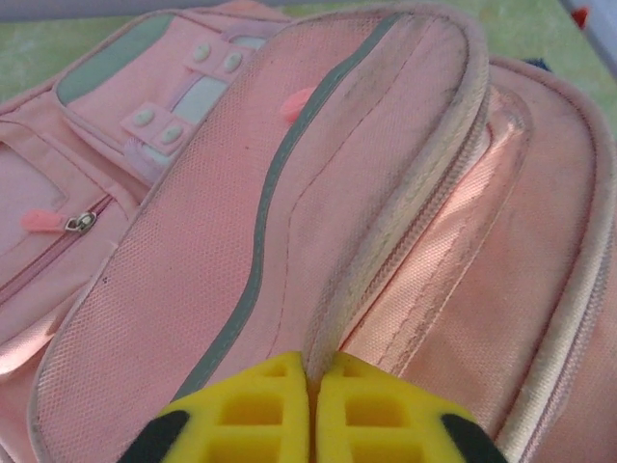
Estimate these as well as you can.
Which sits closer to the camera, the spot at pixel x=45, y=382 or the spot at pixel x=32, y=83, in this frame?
The spot at pixel x=45, y=382

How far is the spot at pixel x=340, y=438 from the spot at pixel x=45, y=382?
14.9 centimetres

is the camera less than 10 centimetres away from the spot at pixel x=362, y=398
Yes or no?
Yes

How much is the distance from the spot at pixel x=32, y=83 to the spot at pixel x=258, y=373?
36.8 centimetres

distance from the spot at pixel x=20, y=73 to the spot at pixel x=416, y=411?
40.6 centimetres

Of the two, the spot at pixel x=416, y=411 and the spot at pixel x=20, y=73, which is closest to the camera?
The spot at pixel x=416, y=411

